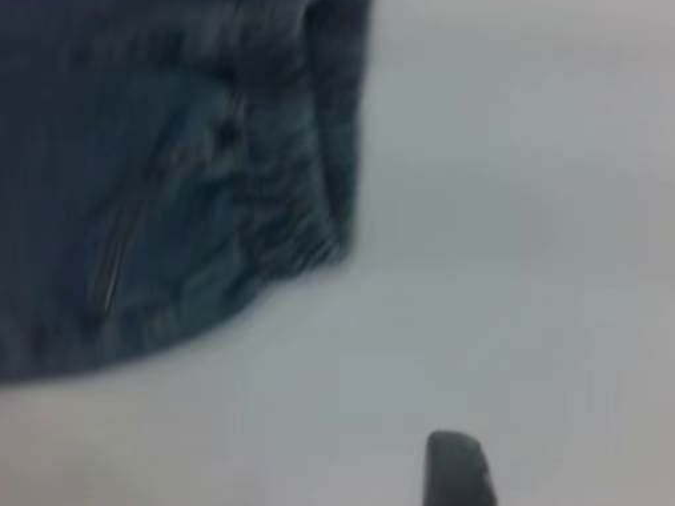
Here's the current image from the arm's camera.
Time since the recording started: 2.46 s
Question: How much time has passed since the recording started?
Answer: 2.46 seconds have passed since the recording started.

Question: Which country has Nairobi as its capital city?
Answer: Kenya

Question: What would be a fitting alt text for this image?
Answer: A blurry close-up of dark blue denim-like clothing on a pale surface, with a dark gripper tip at the bottom edge.

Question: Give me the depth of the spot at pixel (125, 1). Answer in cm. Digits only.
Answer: 47.0

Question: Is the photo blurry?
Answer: Yes, it's blurry.

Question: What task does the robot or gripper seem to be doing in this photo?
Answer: It seems to be handling or folding a garment laid on a pale surface.

